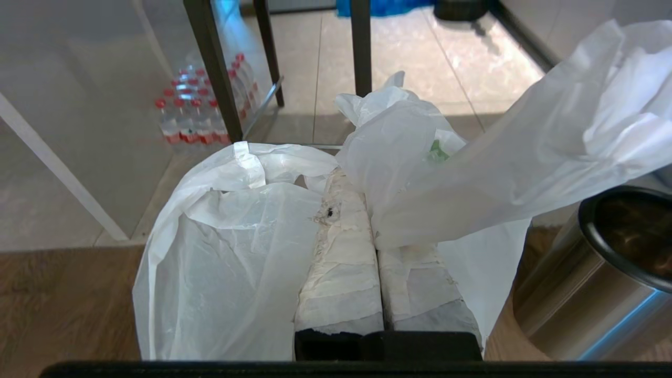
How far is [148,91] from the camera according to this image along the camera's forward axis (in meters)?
1.078

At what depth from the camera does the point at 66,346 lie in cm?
76.6

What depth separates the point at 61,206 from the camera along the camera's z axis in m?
1.075

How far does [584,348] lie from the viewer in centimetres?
62.9

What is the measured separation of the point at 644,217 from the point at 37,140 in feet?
3.805

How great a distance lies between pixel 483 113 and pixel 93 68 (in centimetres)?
124.5

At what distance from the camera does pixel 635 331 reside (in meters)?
0.549

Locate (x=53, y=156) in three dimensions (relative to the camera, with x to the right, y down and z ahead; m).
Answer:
(-0.616, -0.075, 0.736)

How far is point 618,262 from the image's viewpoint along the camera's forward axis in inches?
19.87

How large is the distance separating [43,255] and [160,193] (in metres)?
0.340

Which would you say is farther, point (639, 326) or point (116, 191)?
point (116, 191)

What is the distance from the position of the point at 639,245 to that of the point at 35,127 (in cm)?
115.6

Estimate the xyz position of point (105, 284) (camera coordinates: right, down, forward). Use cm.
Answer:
(-59.1, 24.1, 86.7)

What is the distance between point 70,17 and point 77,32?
3.2 centimetres

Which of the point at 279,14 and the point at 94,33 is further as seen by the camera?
the point at 279,14

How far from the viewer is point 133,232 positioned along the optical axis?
97.3cm

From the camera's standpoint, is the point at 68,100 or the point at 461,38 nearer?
the point at 68,100

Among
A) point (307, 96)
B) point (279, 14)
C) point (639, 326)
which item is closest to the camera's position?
point (639, 326)

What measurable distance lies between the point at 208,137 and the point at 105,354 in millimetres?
673

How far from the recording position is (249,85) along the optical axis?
130.4 cm

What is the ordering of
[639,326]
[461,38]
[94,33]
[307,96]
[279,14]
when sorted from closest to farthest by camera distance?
[639,326] < [94,33] < [307,96] < [461,38] < [279,14]

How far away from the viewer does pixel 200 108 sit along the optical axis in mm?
1071

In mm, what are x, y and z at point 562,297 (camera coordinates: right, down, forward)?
(416, 195, 616)
